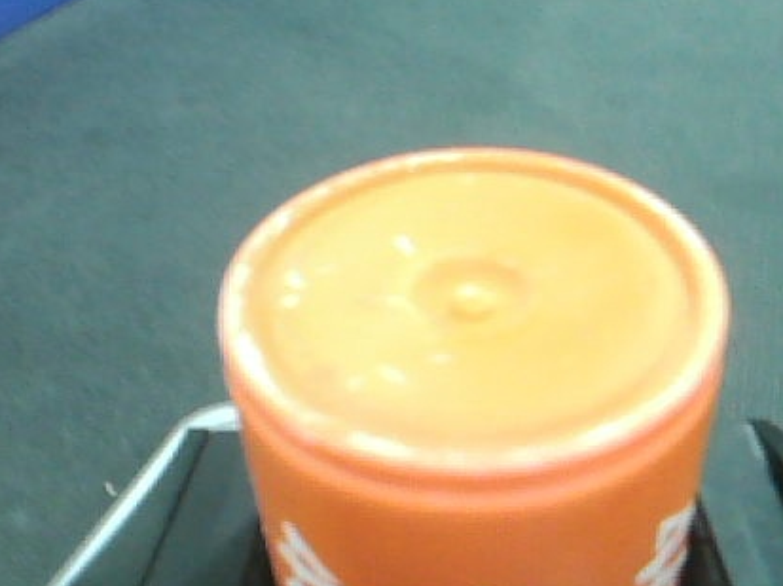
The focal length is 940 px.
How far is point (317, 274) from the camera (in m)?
0.08
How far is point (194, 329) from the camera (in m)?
0.31
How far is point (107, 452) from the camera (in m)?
0.27
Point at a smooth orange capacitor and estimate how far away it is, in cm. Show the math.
Position in the image: (476, 338)
Edge pixels: (243, 433), (708, 433)
Apparent span = 708 - 243 = 465 px
Real span ~ 3.6 cm
Depth = focal length * real span / apparent span = 940 * 3.6 / 465 = 7.3 cm
